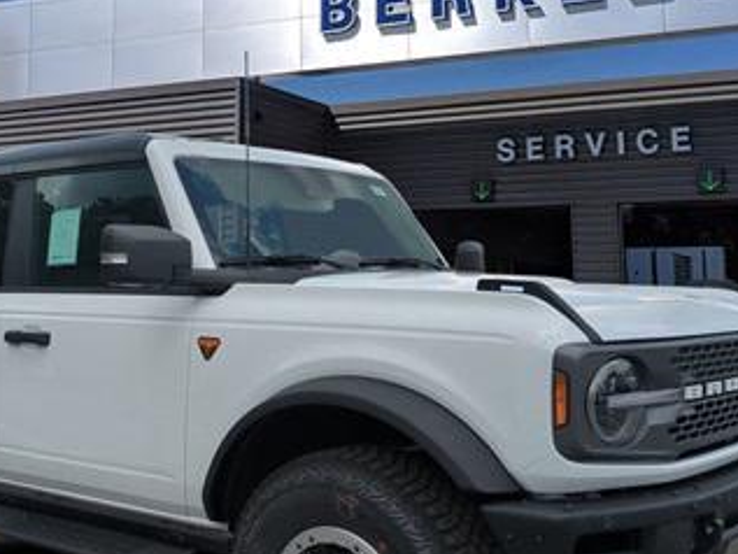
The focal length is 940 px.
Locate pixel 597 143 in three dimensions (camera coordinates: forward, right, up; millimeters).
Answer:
(16046, 3772, 2224)

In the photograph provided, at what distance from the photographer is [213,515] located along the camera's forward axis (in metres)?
3.38

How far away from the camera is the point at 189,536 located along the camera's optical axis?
3.46 m

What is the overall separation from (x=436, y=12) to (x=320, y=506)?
13162 mm

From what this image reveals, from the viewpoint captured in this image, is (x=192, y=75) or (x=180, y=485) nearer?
(x=180, y=485)

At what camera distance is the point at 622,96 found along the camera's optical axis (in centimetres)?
1591

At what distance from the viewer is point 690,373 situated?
317 cm

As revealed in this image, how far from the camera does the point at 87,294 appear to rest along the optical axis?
3842mm

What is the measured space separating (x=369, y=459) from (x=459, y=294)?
1.98 feet

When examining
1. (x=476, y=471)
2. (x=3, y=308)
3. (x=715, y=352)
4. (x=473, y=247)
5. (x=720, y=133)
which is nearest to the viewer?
(x=476, y=471)

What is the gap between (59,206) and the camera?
162 inches

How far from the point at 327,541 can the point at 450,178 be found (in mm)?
14165

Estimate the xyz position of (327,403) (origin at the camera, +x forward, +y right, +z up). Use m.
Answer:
(3.05, -0.14, -0.41)

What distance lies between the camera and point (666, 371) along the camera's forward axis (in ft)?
10.0

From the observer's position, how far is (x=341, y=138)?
57.1ft

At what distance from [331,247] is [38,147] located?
1.49 meters

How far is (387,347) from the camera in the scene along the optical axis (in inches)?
120

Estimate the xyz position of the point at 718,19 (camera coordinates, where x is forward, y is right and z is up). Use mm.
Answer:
(13988, 4985, 3688)

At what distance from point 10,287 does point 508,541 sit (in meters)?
2.58

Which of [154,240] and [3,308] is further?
[3,308]

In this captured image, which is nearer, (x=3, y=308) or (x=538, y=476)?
(x=538, y=476)

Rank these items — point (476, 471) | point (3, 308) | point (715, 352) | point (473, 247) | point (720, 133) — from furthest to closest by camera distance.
point (720, 133) → point (473, 247) → point (3, 308) → point (715, 352) → point (476, 471)

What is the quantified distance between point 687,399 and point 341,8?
13361 millimetres
